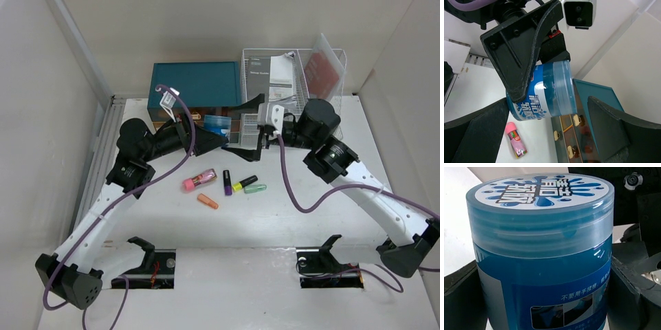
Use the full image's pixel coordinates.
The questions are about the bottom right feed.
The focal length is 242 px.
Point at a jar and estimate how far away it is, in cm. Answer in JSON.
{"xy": [542, 265], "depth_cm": 8.7}
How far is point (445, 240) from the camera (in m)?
0.594
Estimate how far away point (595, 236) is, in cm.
9.3
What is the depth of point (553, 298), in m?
0.093
